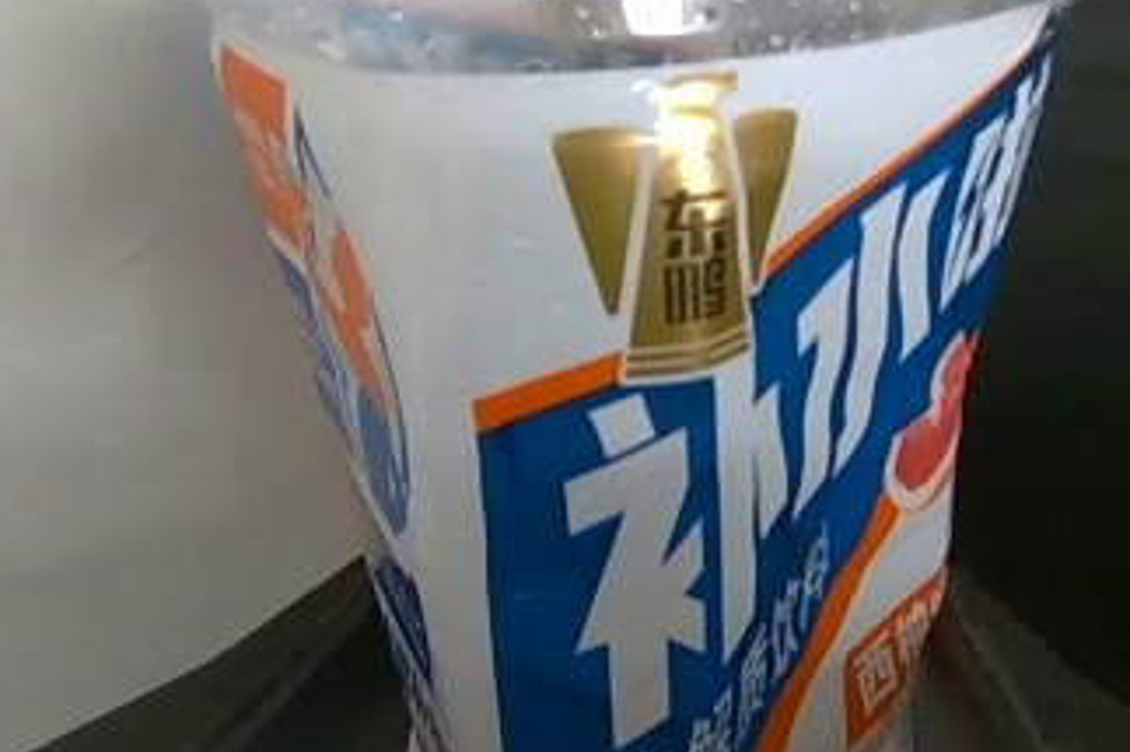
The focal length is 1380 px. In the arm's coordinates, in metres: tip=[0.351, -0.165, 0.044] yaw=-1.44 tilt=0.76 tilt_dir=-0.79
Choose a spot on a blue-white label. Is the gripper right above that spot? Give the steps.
Blue-white label: at (669, 459)
Spot straight below the gripper: (527, 491)
Offset right in the picture ≈ -0.024 m (measured parallel to the ground, though from here the point appears right of the landing spot)
Offset up in the picture ≈ 0.038 m
Picture right, in the arm's axes = (cos(yaw), sin(yaw)) = (cos(-1.44), sin(-1.44)) = (0.130, -0.991)
Picture up, in the arm's axes = (-sin(yaw), cos(yaw)) = (0.991, 0.130)
Move = offset right × picture right + offset up × picture up = -0.024 × (0.130, -0.991) + 0.038 × (0.991, 0.130) = (0.035, 0.029) m
New position = tip + move = (0.351, -0.165) + (0.035, 0.029) = (0.386, -0.136) m
Distance to move = √(0.035² + 0.029²) = 0.045 m
Lined up (within 0.02 m)? 0.045 ≥ 0.02, so no
